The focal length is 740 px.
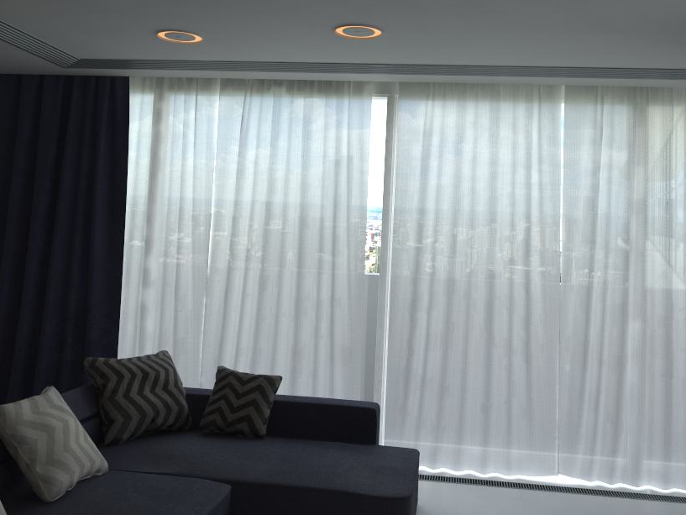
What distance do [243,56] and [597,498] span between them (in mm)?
3411

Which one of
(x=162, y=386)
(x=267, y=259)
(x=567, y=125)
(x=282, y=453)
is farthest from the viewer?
(x=267, y=259)

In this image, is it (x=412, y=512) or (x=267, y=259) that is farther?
(x=267, y=259)

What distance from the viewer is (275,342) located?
17.0ft

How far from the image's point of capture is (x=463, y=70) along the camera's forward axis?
14.7ft

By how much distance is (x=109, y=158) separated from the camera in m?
5.34

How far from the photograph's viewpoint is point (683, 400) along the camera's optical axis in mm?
4769

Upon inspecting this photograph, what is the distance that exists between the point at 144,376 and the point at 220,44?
1.95 metres

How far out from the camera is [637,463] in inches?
188

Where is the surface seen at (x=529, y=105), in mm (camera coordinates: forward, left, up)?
(4828, -1243, 1008)

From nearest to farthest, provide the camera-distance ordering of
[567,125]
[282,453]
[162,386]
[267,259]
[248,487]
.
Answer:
[248,487], [282,453], [162,386], [567,125], [267,259]

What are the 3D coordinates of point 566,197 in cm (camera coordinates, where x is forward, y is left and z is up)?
(484, -147, 39)

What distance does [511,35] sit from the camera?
3.69 metres

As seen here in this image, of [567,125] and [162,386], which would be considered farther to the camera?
[567,125]

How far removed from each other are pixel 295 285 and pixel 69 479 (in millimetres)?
2126

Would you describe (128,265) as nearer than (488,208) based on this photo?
No

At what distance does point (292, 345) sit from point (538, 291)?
169cm

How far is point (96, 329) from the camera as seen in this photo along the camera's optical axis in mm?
5324

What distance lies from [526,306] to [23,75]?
392cm

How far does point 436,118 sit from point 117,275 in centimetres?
248

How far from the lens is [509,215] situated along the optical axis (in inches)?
193

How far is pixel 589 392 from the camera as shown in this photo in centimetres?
487

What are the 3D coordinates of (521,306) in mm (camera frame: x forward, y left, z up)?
(4910, -1176, -317)
